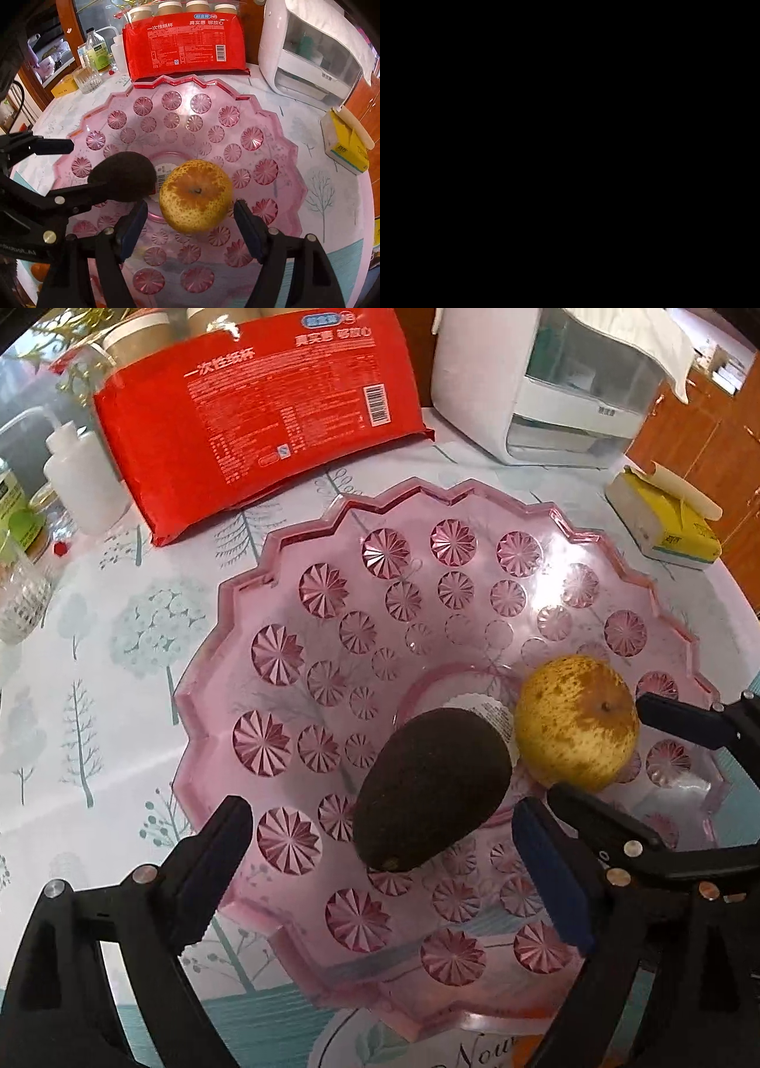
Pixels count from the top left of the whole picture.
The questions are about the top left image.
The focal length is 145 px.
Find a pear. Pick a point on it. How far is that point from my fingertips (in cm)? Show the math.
Where the fingertips would meet: at (192, 202), depth ≈ 12.9 cm
Pear: at (196, 195), depth ≈ 11.0 cm
Forward = object depth - fingertip depth = 11.0 - 12.9 = -1.9 cm
Right of the fingertips ≈ 0.3 cm
Down from the fingertips ≈ -1.1 cm
Total distance = sqrt(forward^2 + right^2 + down^2) = sqrt((-1.9)^2 + 0.3^2 + (-1.1)^2) = 2.2 cm
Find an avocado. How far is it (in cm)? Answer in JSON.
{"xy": [123, 176], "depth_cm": 13.3}
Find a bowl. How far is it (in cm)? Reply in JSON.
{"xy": [273, 132], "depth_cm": 13.9}
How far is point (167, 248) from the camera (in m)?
0.131
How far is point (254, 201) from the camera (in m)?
0.131
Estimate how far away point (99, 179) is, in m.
0.133
